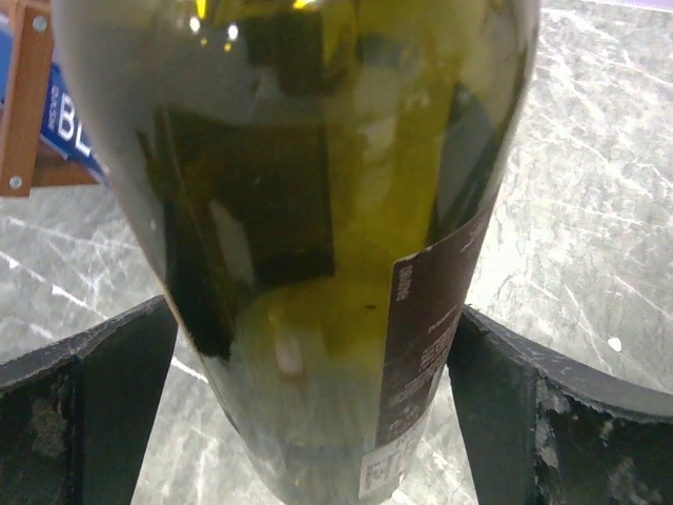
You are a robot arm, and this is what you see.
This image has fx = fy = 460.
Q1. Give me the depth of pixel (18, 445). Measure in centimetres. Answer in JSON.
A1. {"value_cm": 7.1}

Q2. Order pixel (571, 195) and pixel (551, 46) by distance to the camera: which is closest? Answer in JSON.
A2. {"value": "pixel (571, 195)"}

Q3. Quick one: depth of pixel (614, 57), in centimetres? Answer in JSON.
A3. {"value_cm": 50.1}

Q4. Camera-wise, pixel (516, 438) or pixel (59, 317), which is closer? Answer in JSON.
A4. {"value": "pixel (516, 438)"}

